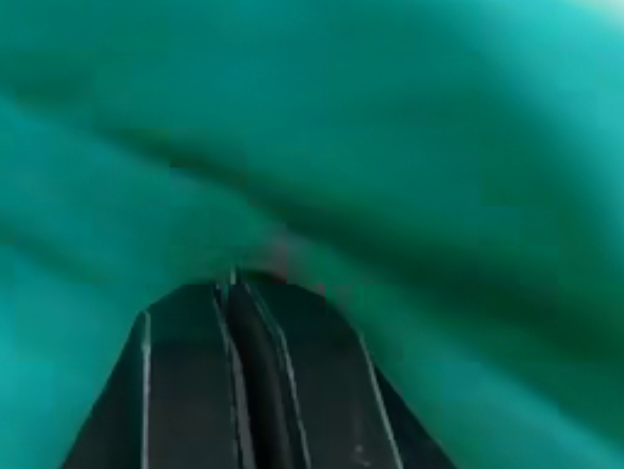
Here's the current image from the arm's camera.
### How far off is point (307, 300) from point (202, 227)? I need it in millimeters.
25 millimeters

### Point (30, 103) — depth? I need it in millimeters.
108 millimeters

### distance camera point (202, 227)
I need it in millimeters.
99 millimeters

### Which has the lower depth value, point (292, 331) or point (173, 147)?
Point (292, 331)

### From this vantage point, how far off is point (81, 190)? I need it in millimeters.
104 millimeters

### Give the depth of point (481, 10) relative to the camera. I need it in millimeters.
88 millimeters

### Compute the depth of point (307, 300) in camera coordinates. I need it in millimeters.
78 millimeters

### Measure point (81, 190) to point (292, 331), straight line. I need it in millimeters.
40 millimeters

